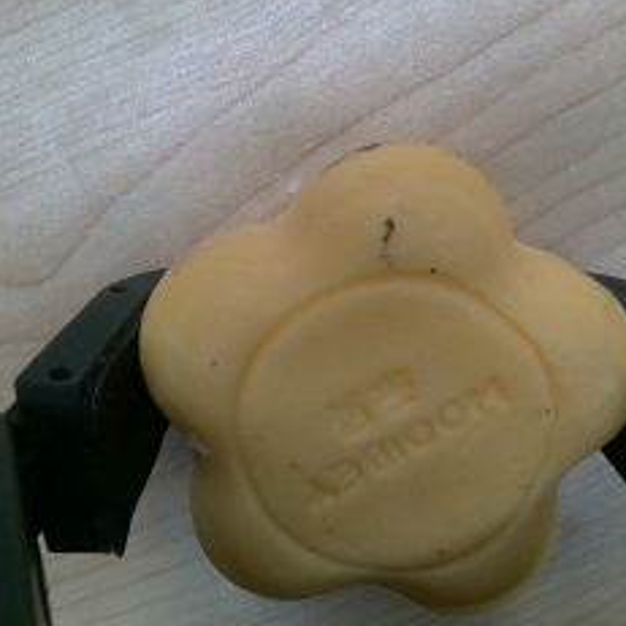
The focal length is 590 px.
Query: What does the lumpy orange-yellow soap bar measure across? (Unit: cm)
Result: Approximately 5.5 centimeters.
